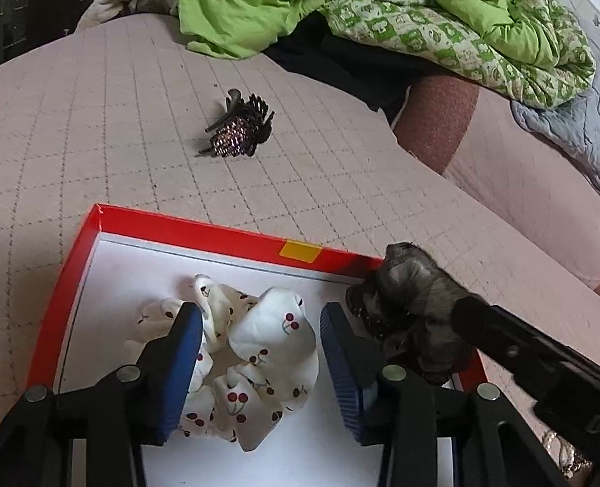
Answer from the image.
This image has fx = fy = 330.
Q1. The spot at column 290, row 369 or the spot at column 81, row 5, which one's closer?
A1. spot at column 290, row 369

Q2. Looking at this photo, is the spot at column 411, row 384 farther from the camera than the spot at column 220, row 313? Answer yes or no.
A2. No

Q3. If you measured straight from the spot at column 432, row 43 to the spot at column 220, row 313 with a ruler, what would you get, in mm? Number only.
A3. 510

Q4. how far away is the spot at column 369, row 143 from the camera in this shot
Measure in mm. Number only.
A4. 422

